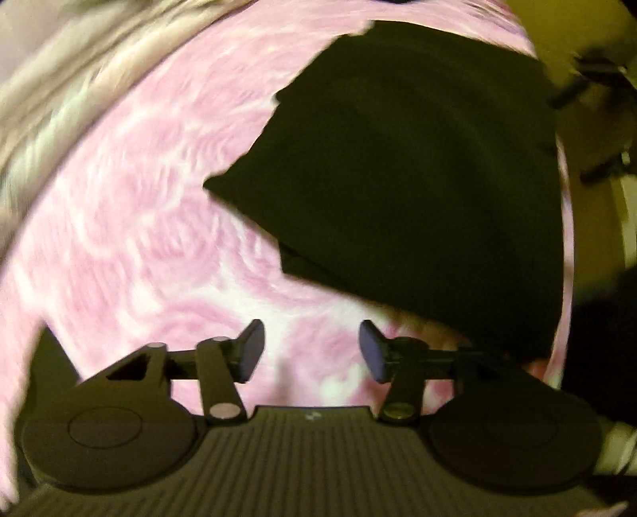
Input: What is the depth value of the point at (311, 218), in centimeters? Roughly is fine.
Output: 23 centimeters.
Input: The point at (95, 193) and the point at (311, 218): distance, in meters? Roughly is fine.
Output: 0.29 meters.
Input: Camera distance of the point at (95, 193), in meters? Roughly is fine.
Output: 0.30 meters.
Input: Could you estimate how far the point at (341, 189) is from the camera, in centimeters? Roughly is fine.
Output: 23 centimeters.
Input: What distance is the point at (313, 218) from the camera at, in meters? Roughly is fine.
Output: 0.23 meters.
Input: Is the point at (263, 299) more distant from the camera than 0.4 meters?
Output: No.
